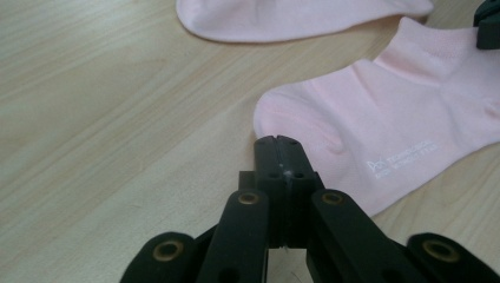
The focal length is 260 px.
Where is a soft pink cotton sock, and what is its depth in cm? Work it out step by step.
Pixel: (386, 119)
Endpoints: (360, 60), (425, 180)
Span in pixels = √((425 − 360)² + (180 − 60)²) = 136 px
Physical span ≈ 8.4 cm
Depth = focal length × physical span / span in pixels = 260 × 8.4 / 136 = 16.1 cm
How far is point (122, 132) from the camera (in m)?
0.132
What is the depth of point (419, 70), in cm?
16.8
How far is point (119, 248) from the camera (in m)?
0.111
